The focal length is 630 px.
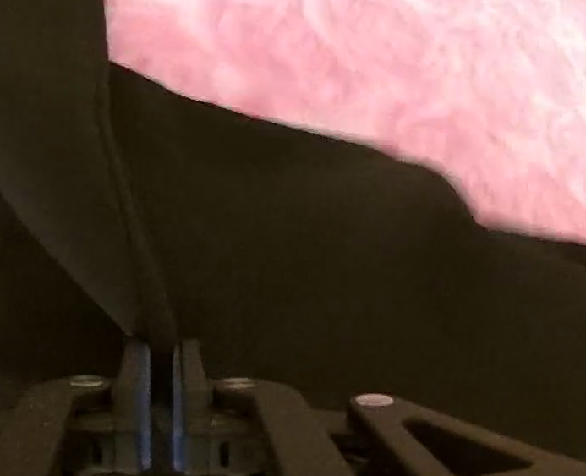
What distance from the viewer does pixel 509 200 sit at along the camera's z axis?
40.9 centimetres

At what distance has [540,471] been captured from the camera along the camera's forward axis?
0.075 meters

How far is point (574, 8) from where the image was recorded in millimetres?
681

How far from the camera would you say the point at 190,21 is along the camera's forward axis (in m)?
0.353

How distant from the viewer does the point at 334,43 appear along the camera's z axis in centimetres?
40.8

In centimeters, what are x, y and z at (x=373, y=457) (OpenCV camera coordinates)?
(1.3, 3.2, 8.9)

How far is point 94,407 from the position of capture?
10.3 cm

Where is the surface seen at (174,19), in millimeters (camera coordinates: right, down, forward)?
(-65, -126, 348)

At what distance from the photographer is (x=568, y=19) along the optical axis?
0.649m

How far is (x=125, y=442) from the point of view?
0.100 meters

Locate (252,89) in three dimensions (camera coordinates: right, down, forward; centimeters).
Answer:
(-2.1, -8.2, 34.7)

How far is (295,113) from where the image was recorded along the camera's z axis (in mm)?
353
